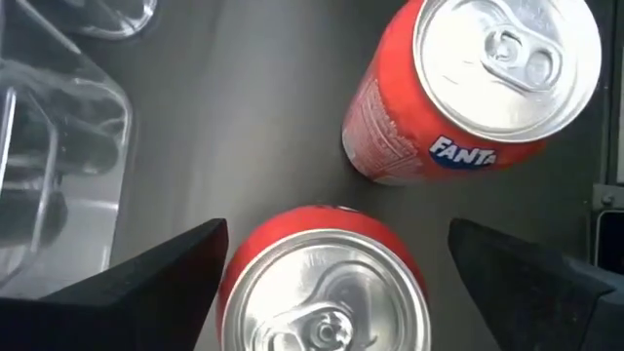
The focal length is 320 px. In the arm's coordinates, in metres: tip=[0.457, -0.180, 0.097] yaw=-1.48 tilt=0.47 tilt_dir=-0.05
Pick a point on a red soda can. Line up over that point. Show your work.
Red soda can: pixel (322, 291)
Spot straight below the gripper: (343, 234)
Error right in the image: about -0.010 m
Error up in the image: about -0.012 m
Image right, in the arm's axes = (cos(yaw), sin(yaw)) = (cos(-1.48), sin(-1.48)) = (0.091, -0.996)
Image up, in the arm's axes = (-sin(yaw), cos(yaw)) = (0.996, 0.091)
Move = error right * image right + error up * image up = -0.010 * (0.091, -0.996) + (-0.012) * (0.996, 0.091) = (-0.013, 0.009) m
Target = tip + move = (0.457, -0.180) + (-0.013, 0.009) = (0.444, -0.171) m
Length of the move = sqrt((-0.013)^2 + 0.009^2) = 0.016 m
Lined up to begin with (within 0.02 m)? 0.016 < 0.02, so yes
